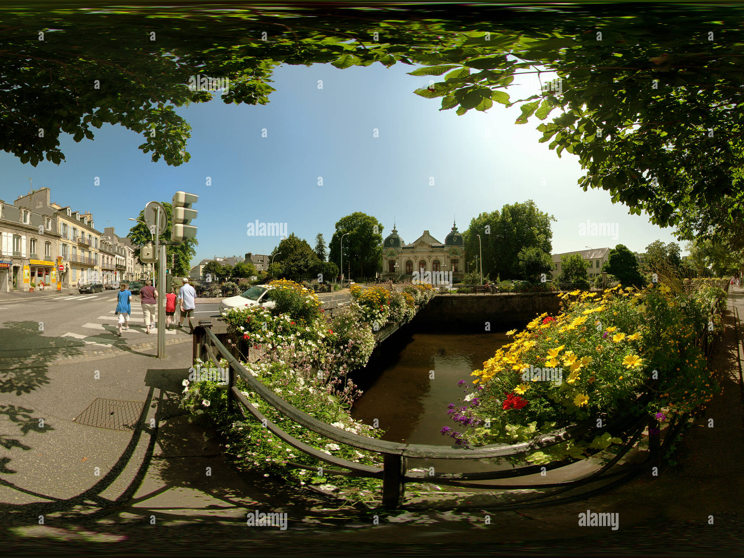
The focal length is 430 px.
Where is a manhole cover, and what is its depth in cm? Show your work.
Location: (111, 414)
Edges: (76, 417), (141, 412)
Span in the image = sqrt((141 - 76)^2 + (417 - 412)^2) = 65 px
True span: about 70.7 cm
Distance from the camera = focal length * true span / span in the image = 430 * 70.7 / 65 = 467.7 cm
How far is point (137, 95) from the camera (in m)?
4.090
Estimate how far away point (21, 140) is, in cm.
430.9
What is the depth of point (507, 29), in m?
3.649
